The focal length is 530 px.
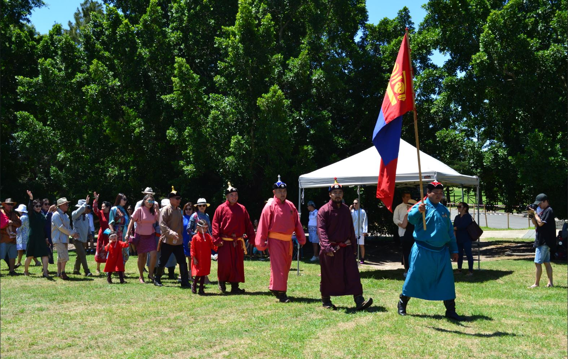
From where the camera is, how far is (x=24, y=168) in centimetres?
2417

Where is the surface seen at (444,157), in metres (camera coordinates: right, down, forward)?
(5.85, -0.81, 19.47)

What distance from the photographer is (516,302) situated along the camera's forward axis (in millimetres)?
8422

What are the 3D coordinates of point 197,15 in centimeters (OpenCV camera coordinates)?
(-337, -640, 2083)

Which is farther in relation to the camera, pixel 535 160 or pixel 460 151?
pixel 460 151

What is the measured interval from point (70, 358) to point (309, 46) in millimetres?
15441

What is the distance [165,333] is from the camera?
642 centimetres

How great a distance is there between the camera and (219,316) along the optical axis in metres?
7.38

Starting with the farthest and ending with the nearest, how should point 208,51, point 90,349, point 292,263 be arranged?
point 208,51
point 292,263
point 90,349

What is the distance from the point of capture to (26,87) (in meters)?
20.2

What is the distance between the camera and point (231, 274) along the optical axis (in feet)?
30.9

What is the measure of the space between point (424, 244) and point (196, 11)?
1627 centimetres

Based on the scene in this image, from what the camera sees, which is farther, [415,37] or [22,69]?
[22,69]

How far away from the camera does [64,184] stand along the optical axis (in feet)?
67.3

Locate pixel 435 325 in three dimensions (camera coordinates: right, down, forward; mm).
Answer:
(1923, 1859, 6781)

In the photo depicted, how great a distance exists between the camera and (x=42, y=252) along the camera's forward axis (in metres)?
11.0

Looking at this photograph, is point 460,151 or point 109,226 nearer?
point 109,226

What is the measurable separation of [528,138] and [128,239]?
480 inches

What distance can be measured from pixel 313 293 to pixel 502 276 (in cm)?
472

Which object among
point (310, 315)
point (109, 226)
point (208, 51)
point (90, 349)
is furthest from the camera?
point (208, 51)

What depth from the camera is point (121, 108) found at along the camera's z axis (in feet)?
65.9

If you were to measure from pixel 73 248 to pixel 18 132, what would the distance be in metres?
4.97

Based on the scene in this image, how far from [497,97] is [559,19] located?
9.48ft
